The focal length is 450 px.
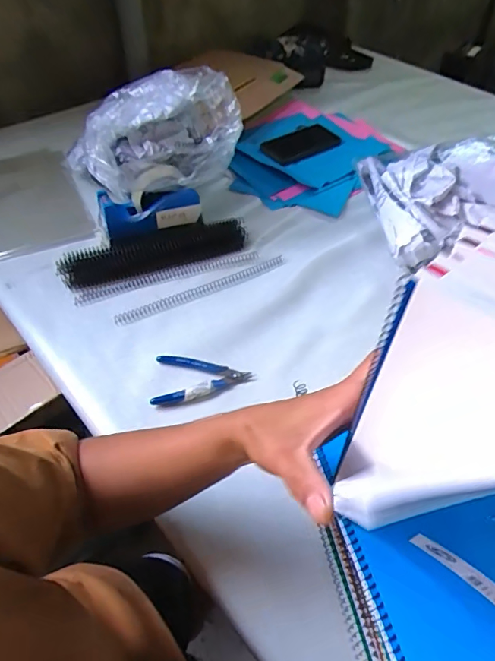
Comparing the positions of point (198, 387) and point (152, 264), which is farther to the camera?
point (152, 264)

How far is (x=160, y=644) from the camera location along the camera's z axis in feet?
1.604

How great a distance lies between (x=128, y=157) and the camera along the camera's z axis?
731 mm

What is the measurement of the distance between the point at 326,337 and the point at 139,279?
0.291m

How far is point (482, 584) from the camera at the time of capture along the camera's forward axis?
0.933 feet

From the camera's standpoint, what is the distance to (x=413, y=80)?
1.189m

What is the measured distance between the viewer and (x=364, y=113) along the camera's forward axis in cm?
113.2

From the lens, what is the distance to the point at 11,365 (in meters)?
0.700

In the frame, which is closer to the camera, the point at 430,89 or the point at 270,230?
the point at 270,230

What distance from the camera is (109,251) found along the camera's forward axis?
2.252 ft

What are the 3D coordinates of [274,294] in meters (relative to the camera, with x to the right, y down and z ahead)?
(0.041, -0.054, 0.675)

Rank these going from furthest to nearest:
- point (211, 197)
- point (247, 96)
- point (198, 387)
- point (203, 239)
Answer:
point (247, 96) > point (211, 197) > point (203, 239) > point (198, 387)

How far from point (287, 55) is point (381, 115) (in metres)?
0.314

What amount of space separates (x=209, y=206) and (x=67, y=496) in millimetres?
574

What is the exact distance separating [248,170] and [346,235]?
23.6cm

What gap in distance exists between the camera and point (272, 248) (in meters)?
0.728

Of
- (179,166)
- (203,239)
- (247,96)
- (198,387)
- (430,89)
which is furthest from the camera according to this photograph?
(430,89)

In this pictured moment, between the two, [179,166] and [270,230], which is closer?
[179,166]

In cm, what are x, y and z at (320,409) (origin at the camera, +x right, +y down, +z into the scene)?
(4.7, 5.1, 28.6)

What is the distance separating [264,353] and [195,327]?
103 mm

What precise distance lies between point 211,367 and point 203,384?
0.033 meters

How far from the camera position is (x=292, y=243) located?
29.17 inches

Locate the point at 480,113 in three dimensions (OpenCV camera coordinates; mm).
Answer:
(554, -516, 1068)
